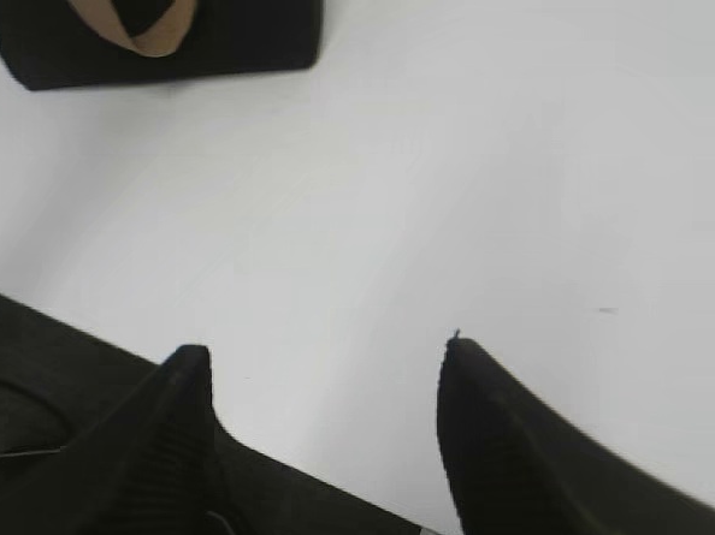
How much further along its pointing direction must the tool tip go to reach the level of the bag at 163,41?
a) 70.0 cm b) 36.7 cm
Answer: b) 36.7 cm
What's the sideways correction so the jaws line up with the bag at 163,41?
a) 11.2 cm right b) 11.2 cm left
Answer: b) 11.2 cm left
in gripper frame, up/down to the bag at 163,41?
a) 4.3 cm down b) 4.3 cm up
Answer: b) 4.3 cm up
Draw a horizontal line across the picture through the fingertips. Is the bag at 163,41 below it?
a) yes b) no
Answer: b) no
